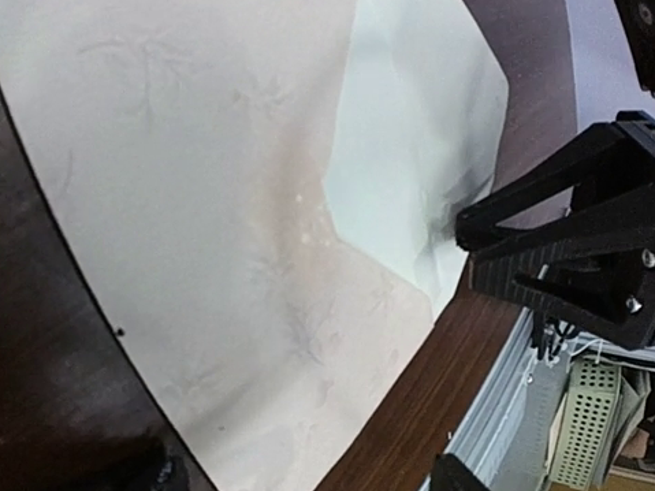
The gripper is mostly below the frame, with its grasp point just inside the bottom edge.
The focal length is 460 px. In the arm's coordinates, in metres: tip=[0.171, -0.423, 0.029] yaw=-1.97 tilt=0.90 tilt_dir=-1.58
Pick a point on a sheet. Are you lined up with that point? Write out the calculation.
Sheet: pixel (204, 62)
Where the gripper would land, going straight down: (237, 441)
Gap right in the picture ≈ -0.009 m
Gap up in the picture ≈ 0.089 m
Picture right, in the arm's axes = (cos(yaw), sin(yaw)) = (cos(-1.97), sin(-1.97)) = (-0.389, -0.921)
Picture up, in the arm's axes = (-sin(yaw), cos(yaw)) = (0.921, -0.389)
Move = gap right · picture right + gap up · picture up = -0.009 · (-0.389, -0.921) + 0.089 · (0.921, -0.389) = (0.085, -0.026) m
New position = tip + move = (0.171, -0.423) + (0.085, -0.026) = (0.256, -0.449) m
Length of the move = √(0.085² + (-0.026)²) = 0.089 m
Lined up (within 0.02 m)? 0.089 ≥ 0.02, so no
